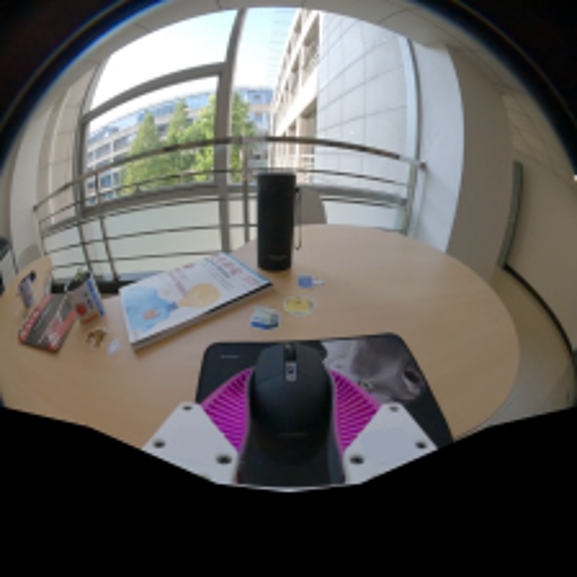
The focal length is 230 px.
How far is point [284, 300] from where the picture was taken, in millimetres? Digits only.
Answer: 409
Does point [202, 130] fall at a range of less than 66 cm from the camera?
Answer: No
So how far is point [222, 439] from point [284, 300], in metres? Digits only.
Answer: 0.340
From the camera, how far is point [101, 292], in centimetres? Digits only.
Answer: 164.8
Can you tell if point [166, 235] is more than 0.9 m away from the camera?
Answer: Yes
